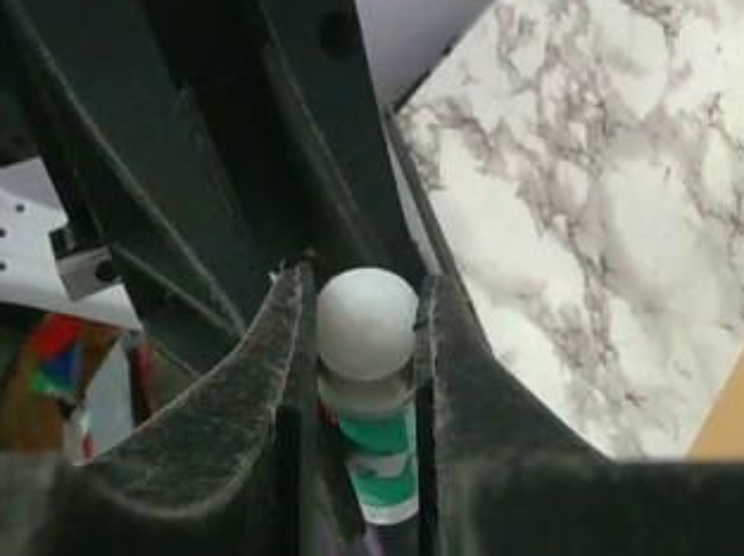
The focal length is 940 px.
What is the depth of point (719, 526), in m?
0.032
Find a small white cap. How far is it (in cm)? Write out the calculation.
Location: (364, 305)
Opposite edges: (367, 269), (367, 381)
Span in pixels = 381 - 269 = 112 px
Real span ≈ 1.7 cm
Distance = focal length · real span / span in pixels = 940 · 1.7 / 112 = 14.3 cm
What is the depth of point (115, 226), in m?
0.188
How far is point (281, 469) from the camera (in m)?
0.078
